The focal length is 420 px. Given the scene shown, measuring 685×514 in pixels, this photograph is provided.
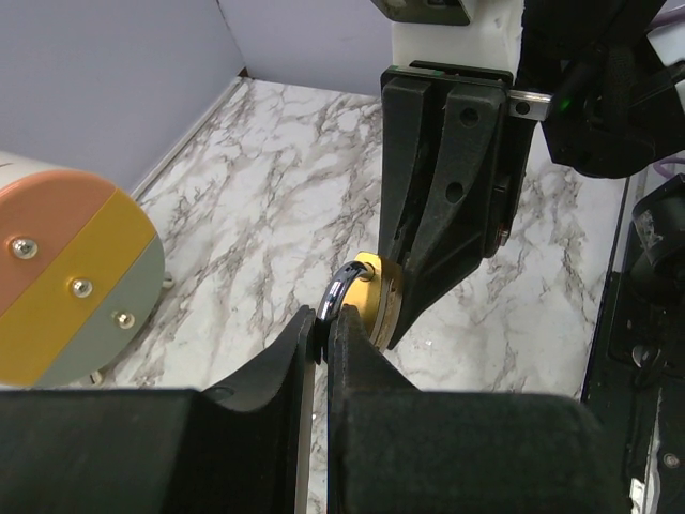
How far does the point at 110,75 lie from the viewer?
2.149ft

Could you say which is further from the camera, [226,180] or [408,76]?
[226,180]

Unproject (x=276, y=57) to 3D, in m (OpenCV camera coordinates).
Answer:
(-0.142, -0.417, 0.847)

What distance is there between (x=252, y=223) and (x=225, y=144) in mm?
211

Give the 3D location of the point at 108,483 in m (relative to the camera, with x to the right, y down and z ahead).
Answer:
(-0.017, 0.016, 0.029)

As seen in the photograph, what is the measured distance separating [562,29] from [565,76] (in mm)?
33

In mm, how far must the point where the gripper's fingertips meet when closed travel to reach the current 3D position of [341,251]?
432

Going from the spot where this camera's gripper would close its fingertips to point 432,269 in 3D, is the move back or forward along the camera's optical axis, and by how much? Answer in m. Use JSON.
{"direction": "forward", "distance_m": 0.060}

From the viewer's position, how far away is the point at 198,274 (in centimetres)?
60.4

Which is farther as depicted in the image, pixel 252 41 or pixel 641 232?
pixel 252 41

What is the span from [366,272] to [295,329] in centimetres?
4.6

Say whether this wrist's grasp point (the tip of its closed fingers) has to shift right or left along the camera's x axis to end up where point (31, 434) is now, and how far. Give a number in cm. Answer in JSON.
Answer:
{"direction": "left", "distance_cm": 1.7}

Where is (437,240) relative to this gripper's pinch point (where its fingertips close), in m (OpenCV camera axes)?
(0.049, -0.029, 0.046)

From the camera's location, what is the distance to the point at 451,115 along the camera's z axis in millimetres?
179

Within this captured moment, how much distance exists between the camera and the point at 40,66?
0.57m

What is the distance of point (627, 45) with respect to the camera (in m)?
0.22

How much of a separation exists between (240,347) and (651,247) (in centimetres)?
45.7

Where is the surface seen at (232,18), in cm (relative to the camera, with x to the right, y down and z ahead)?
(-22.3, -47.9, 81.6)

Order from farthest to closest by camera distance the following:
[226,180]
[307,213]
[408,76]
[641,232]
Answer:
[226,180] > [307,213] > [641,232] > [408,76]

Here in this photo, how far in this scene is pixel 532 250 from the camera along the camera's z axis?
0.53 m

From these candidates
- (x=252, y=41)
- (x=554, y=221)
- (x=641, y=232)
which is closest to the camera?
(x=641, y=232)

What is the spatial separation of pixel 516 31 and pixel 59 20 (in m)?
0.66

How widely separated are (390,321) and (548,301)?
381 millimetres

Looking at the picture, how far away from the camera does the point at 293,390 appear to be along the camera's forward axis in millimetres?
76

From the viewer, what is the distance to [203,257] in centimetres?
62.1

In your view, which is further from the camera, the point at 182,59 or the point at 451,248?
the point at 182,59

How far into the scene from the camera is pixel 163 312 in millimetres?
580
